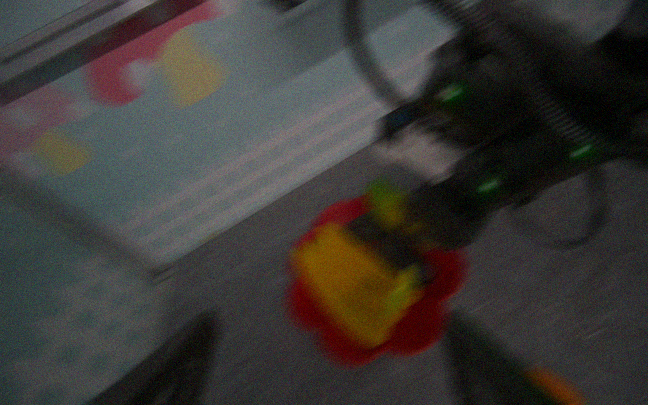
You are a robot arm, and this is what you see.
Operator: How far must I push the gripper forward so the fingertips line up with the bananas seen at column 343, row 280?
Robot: approx. 0.188 m
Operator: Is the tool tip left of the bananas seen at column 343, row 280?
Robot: yes
